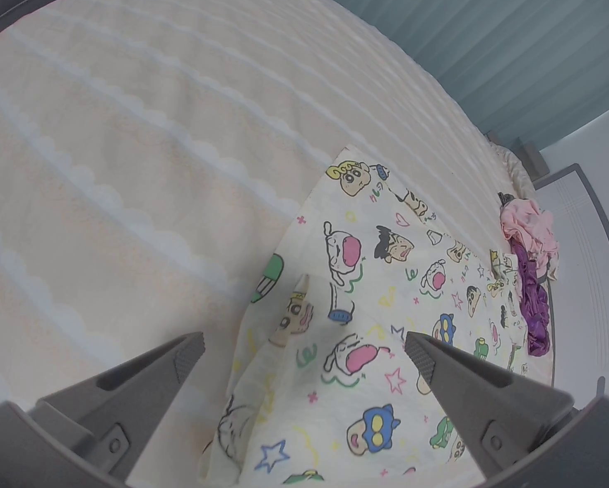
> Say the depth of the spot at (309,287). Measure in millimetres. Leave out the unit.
158
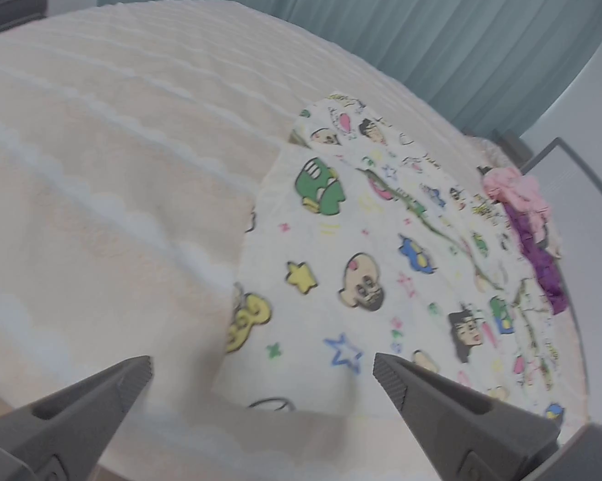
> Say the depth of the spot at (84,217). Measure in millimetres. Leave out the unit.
97
